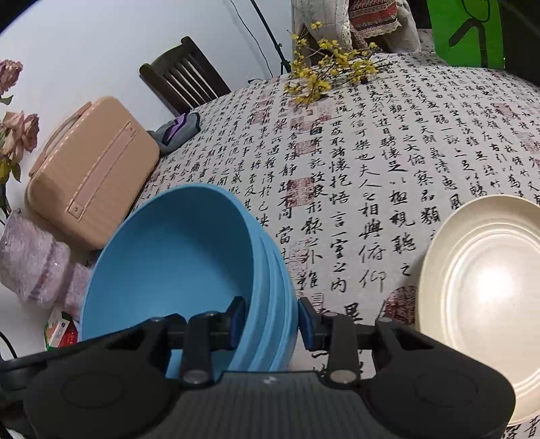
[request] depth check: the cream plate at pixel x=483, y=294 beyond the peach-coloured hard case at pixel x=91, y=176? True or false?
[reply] False.
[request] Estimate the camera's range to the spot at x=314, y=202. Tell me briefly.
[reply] Maybe 30.8 centimetres.
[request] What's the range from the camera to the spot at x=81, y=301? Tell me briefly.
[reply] 35.9 centimetres, roughly.
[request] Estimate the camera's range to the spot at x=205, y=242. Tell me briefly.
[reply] Somewhere near 17.4 centimetres.
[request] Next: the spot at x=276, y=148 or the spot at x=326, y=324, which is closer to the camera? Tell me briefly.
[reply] The spot at x=326, y=324 is the nearer one.
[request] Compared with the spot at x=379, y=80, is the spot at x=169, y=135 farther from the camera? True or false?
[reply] True.
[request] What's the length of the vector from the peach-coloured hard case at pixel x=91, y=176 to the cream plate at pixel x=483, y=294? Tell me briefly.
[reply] roughly 63.2 centimetres
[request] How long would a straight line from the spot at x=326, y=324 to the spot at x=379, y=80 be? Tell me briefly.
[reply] They're about 52.5 centimetres apart.
